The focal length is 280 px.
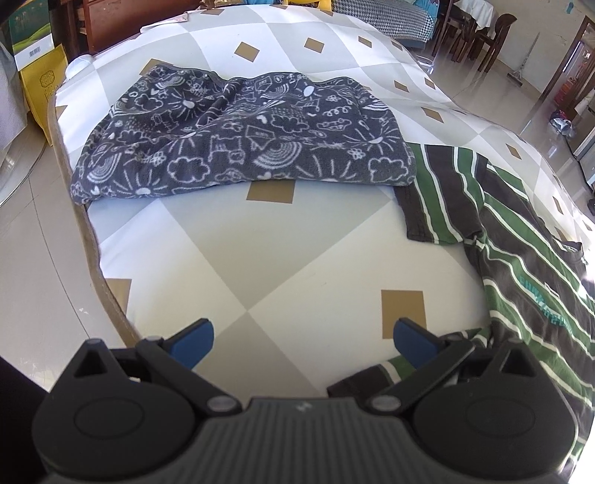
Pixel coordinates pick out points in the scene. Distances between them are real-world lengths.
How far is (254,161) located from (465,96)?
6.093 feet

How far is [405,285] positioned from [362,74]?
573mm

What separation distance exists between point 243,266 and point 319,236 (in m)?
0.071

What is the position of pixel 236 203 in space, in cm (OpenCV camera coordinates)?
(-6.2, -4.9, 24.8)

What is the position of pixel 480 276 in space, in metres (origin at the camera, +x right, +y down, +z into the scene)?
(0.190, 0.022, 0.254)

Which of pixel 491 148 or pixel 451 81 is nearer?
pixel 491 148

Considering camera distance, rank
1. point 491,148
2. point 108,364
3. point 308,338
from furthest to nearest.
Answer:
point 491,148 → point 308,338 → point 108,364

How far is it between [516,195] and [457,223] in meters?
0.159

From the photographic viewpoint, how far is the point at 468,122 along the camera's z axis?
47.4 centimetres

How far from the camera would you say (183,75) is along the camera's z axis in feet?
1.013

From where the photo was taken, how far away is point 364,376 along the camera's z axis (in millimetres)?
182

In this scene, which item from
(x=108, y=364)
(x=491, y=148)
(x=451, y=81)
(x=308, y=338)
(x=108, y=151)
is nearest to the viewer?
(x=108, y=364)

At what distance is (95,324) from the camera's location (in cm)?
18.7

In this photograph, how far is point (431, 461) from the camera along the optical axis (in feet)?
0.131

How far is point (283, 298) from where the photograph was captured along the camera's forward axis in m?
0.210

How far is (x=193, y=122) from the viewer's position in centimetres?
31.4

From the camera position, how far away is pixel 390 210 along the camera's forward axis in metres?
0.275

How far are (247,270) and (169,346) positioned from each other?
126mm

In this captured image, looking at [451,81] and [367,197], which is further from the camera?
[451,81]

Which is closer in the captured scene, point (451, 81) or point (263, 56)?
point (263, 56)

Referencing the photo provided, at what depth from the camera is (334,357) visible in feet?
0.638

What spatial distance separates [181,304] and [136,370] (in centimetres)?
12.6

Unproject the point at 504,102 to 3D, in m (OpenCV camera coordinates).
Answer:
(1.766, -1.345, 1.672)
